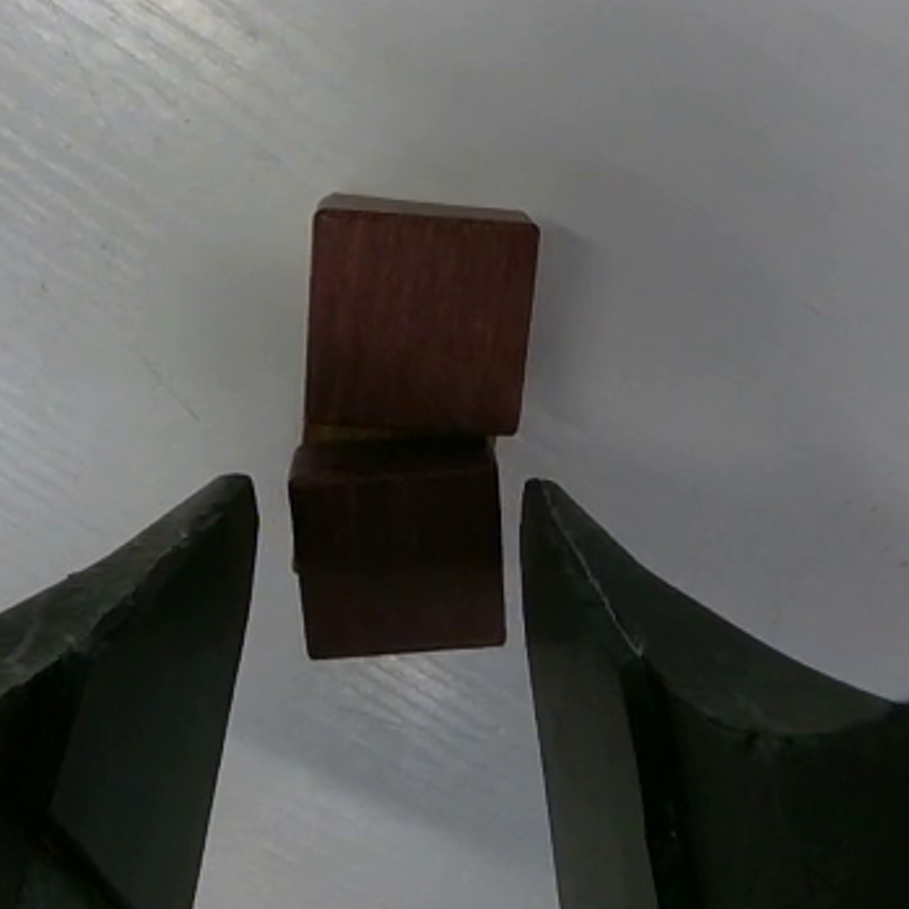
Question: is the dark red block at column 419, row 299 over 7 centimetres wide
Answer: No.

